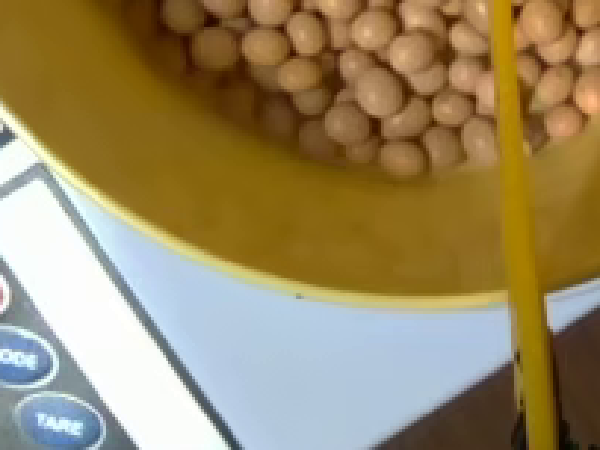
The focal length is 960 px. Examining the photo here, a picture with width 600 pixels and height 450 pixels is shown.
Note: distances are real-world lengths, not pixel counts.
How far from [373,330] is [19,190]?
0.208 feet

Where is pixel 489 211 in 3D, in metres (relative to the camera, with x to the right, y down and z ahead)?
(0.027, -0.002, 0.133)

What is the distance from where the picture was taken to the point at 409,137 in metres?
0.146

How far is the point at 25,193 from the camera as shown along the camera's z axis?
17.5 centimetres

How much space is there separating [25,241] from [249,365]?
1.68 inches

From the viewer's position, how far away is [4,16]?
12.2 cm

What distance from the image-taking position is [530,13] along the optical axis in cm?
13.9

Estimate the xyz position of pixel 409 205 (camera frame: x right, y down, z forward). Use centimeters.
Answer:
(1.6, -0.3, 13.7)

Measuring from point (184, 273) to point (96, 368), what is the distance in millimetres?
23

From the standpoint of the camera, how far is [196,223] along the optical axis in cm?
11.6

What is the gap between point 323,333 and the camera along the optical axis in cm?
17.3

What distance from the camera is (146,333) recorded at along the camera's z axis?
17.7 centimetres

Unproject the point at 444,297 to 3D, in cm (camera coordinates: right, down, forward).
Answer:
(1.6, 0.8, 10.7)

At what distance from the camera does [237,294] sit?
0.173 m

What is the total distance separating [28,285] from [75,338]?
0.012 metres

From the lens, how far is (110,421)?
7.12 inches

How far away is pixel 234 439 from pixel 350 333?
0.028 m
